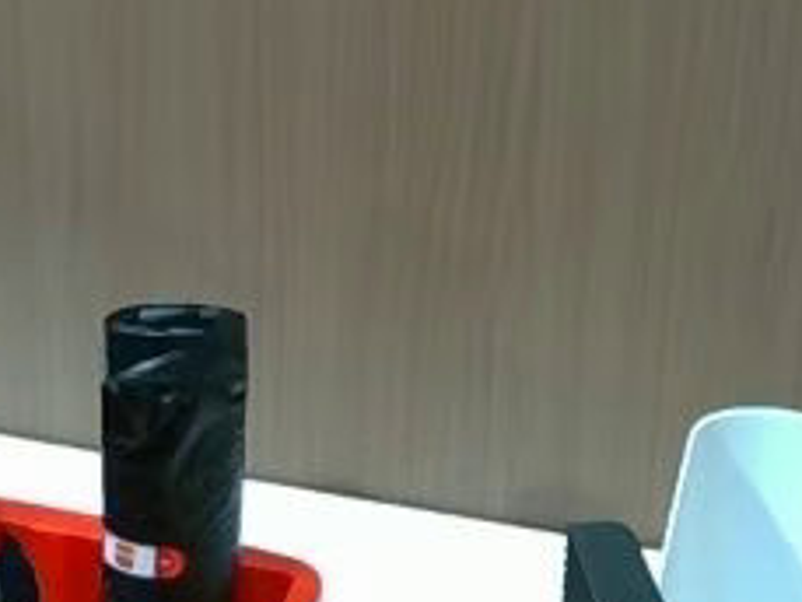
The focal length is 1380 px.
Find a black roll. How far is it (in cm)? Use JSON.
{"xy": [176, 362], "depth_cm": 42.1}
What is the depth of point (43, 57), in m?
0.63
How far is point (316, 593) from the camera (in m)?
0.46
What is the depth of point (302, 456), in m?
0.65
